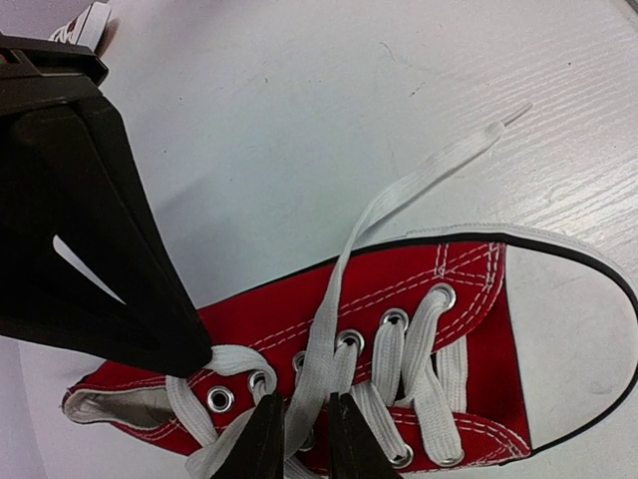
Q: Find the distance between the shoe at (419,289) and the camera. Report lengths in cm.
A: Looks like 10.3 cm.
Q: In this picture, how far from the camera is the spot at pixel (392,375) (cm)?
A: It's about 9.2 cm away.
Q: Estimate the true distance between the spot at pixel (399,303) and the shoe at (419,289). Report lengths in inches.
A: I'd say 0.3 in.
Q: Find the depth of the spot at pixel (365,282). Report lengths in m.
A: I'd say 0.113 m.
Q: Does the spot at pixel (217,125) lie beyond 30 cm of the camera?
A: No.
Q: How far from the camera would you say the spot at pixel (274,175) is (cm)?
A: Maybe 17.7 cm.
